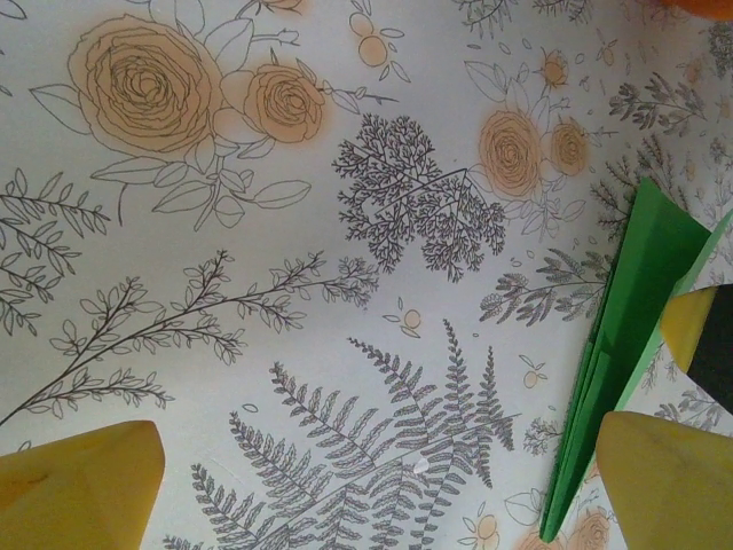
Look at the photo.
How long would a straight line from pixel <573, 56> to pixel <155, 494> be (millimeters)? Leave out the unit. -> 254
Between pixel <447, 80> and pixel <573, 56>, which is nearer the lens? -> pixel <447, 80>
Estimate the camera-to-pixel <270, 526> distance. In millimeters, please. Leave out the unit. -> 145
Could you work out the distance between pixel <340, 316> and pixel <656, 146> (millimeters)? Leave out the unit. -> 228
